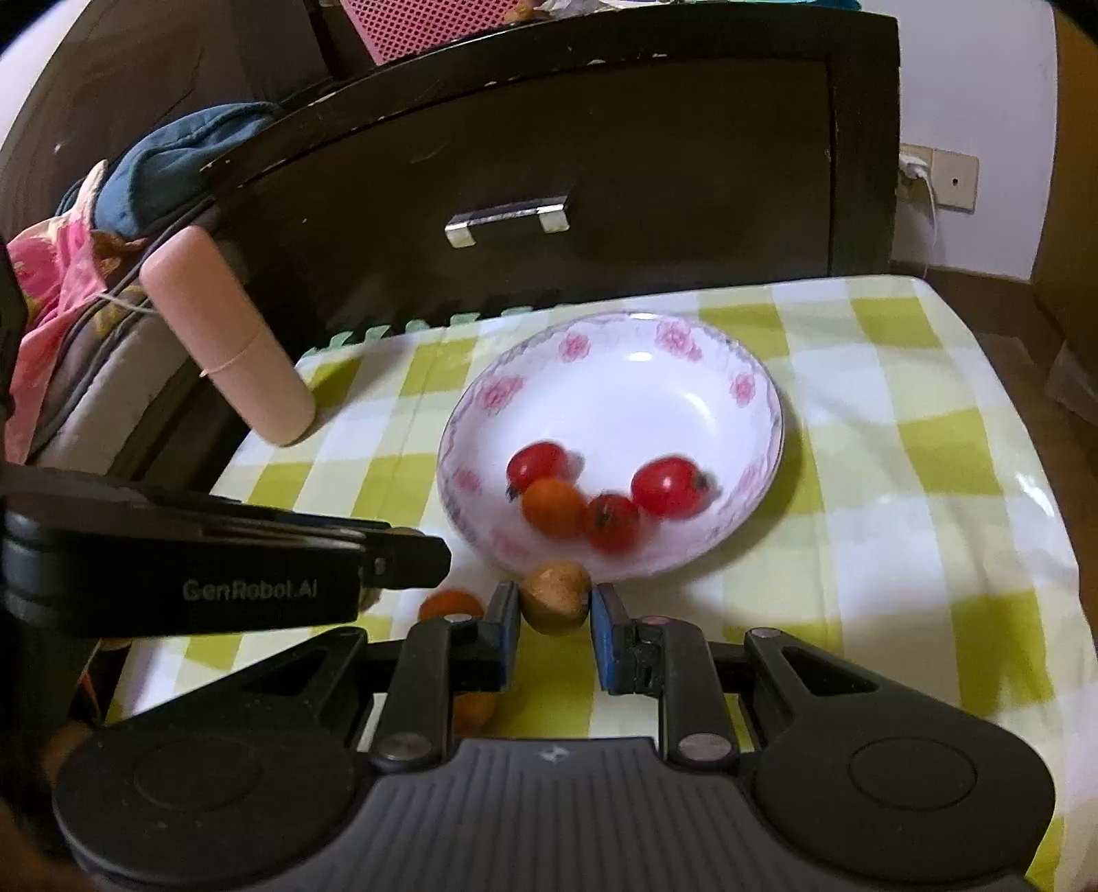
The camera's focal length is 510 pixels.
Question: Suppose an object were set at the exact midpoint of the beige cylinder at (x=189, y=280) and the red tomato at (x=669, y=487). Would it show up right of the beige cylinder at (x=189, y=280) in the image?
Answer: Yes.

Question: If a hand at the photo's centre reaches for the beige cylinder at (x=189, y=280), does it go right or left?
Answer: Left.

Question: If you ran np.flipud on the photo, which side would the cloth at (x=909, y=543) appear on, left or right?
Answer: Right.

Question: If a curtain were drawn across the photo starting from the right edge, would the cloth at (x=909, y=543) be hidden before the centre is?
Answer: Yes.

